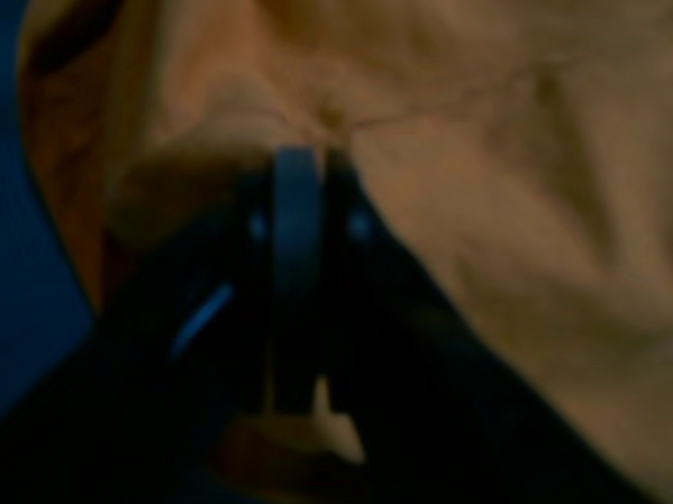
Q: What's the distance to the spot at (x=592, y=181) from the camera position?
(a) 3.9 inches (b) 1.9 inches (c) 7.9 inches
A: (c) 7.9 inches
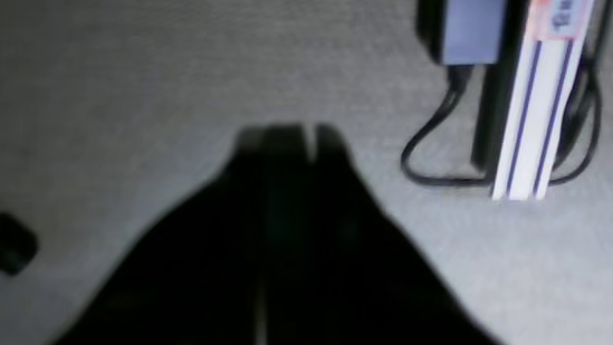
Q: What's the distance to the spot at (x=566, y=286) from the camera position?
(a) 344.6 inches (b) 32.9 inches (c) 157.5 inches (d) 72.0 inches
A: (b) 32.9 inches
